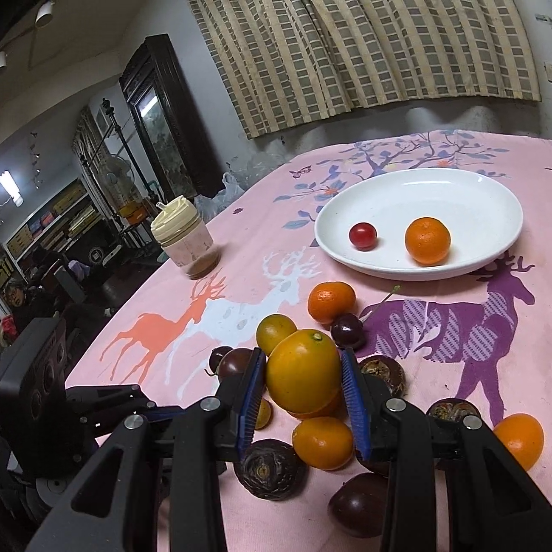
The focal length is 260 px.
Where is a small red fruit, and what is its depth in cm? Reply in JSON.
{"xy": [362, 234], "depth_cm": 27.5}
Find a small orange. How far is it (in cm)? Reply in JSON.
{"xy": [428, 238], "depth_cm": 21.7}
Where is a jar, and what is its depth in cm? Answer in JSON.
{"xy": [178, 229], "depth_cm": 34.8}
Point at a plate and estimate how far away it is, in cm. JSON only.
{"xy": [483, 217], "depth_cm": 25.7}
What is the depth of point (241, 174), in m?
1.314
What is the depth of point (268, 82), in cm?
95.3
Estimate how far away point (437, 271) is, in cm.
18.9
